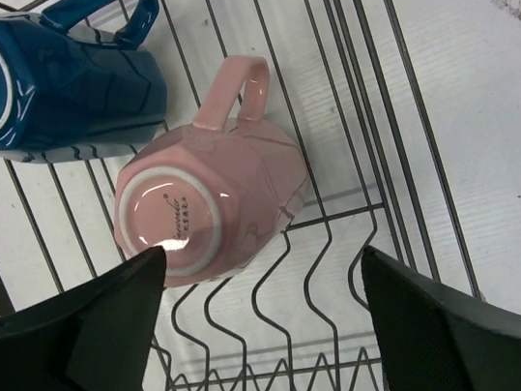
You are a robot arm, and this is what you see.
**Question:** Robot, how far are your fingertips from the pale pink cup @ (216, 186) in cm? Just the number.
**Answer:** 2.8

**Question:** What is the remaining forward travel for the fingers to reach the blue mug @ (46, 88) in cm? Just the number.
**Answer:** 6.5

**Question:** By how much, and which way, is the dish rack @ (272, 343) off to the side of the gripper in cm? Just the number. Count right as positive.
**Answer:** 0.8

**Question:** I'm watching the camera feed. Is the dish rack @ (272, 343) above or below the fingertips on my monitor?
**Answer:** below

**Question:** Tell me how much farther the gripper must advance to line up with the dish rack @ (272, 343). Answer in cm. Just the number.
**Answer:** 2.5

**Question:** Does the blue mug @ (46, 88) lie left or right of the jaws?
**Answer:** left

